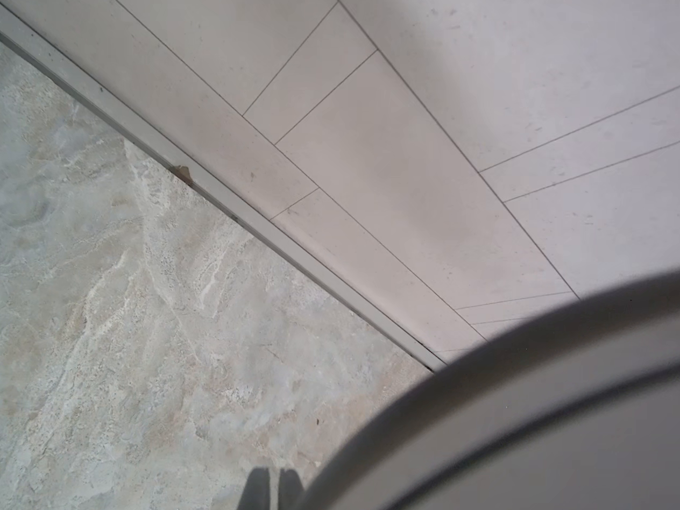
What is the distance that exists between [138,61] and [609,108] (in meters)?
0.342

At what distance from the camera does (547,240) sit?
355mm

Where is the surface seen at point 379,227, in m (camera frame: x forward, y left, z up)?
(0.395, -0.037, 0.025)

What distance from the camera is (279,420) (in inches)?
13.92

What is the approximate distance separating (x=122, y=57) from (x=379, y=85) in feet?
0.727

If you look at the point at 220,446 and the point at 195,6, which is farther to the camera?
the point at 220,446

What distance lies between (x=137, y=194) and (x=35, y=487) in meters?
0.226

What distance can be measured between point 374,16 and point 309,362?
0.300 meters

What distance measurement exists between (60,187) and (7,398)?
0.508 ft

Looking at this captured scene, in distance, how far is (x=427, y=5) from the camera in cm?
23.0

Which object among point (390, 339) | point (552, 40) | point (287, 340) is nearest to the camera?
point (552, 40)

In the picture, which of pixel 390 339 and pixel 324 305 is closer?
pixel 324 305

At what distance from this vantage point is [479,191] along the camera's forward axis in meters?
0.329

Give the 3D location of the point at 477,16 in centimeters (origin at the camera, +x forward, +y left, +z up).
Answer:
(23.0, -7.4, 12.4)

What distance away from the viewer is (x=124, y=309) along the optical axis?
274mm

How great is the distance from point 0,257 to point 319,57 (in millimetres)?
268

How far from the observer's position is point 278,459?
343 mm

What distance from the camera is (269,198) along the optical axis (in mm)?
399

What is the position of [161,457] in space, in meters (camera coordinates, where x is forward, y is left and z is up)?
(0.269, 0.148, -0.157)

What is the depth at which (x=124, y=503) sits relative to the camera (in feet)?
0.795

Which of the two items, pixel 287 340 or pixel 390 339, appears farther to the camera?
pixel 390 339

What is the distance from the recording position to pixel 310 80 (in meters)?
0.280

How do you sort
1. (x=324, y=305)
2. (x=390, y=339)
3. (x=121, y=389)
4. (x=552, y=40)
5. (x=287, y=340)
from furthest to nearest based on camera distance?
(x=390, y=339) → (x=324, y=305) → (x=287, y=340) → (x=121, y=389) → (x=552, y=40)
